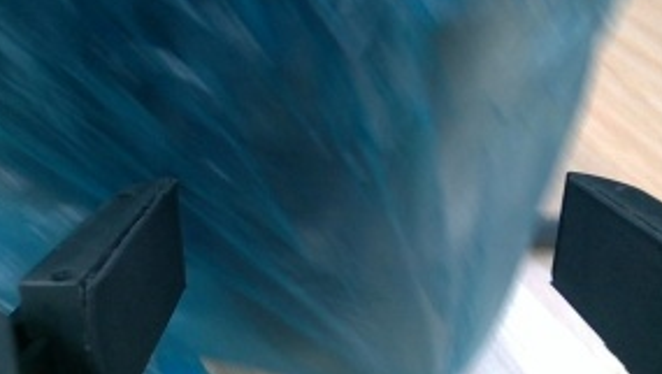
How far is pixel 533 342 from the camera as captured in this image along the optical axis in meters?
0.28

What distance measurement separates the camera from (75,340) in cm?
6.1

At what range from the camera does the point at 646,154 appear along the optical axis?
0.36 m

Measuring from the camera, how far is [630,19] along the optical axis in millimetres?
459

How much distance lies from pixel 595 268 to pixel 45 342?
0.08 metres

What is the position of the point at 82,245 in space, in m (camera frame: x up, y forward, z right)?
(-0.008, 0.068, -0.034)

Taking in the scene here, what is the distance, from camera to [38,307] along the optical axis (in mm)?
59

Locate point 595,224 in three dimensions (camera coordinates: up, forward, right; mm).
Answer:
(-6, 85, 44)

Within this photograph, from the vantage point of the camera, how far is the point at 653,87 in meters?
0.40

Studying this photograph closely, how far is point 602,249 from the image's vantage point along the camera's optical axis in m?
0.08

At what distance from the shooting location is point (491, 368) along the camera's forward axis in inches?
10.61

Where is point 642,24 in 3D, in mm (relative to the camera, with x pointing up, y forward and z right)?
(149, 456, 284)

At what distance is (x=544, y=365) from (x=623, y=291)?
0.716 feet

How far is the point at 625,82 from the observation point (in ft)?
1.33

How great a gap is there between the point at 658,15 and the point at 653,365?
50.4 cm
